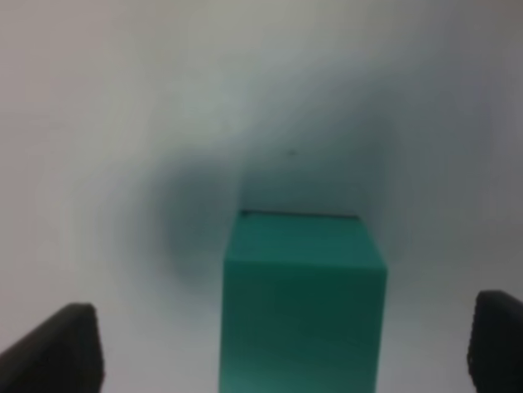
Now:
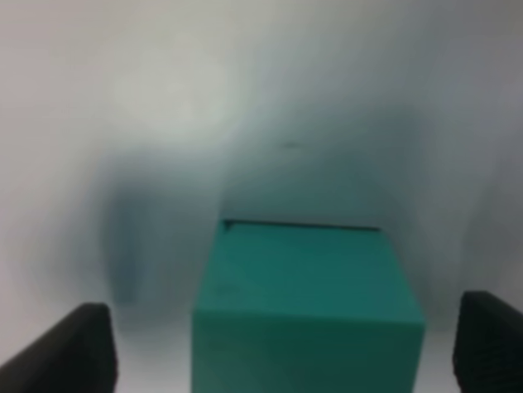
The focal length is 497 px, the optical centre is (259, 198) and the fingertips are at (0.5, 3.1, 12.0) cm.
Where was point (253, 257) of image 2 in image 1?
[263, 234]
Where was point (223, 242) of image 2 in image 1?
[241, 224]
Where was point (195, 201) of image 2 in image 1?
[220, 195]
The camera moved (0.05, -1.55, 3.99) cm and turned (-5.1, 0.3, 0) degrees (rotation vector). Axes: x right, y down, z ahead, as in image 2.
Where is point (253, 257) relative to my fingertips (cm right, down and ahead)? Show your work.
Match in image 1: (263, 234)
Lens distortion: small
With the camera's turn undone = (263, 234) rotated by (5.1, -0.3, 0) degrees = (260, 190)
Shift in y = 190 − 257 = -67 px
Pixels from centre = 190 − 198 = -8 px
Depth = (focal length × move down − pixels from centre × move ahead) ÷ shift = (497 × (-1.55) − (-8) × 3.99) ÷ (-67) = (-770.35 − (-31.92)) ÷ (-67) = -738.43 ÷ (-67) = 11.0 cm
Right of the camera = (x − centre x) × depth ÷ focal length = (253 − 259) × 11.0 ÷ 497 = -0.1 cm
Down from the camera = (y − centre y) × depth ÷ focal length = (257 − 198) × 11.0 ÷ 497 = 1.3 cm
From the fingertips = (right, down, depth) − fingertips = (-0.1, 1.3, 11.0) − (0.5, 3.1, 12.0) = (-0.6, -1.8, -1.0) cm
Between the fingers? no
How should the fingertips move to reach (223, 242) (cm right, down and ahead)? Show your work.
Match in image 1: (241, 224)
Lens distortion: small
With the camera's turn undone = (241, 224) rotated by (5.1, -0.3, 0) degrees = (238, 180)
Shift in y = 180 − 242 = -62 px
Pixels from centre = 180 − 198 = -18 px
Depth = (focal length × move down − pixels from centre × move ahead) ÷ shift = (497 × (-1.55) − (-18) × 3.99) ÷ (-62) = (-770.35 − (-71.82)) ÷ (-62) = -698.53 ÷ (-62) = 11.3 cm
Right of the camera = (x − centre x) × depth ÷ focal length = (223 − 259) × 11.3 ÷ 497 = -0.8 cm
Down from the camera = (y − centre y) × depth ÷ focal length = (242 − 198) × 11.3 ÷ 497 = 1.0 cm
From the fingertips = (right, down, depth) − fingertips = (-0.8, 1.0, 11.3) − (0.5, 3.1, 12.0) = (-1.3, -2.1, -0.7) cm
Between the fingers? no
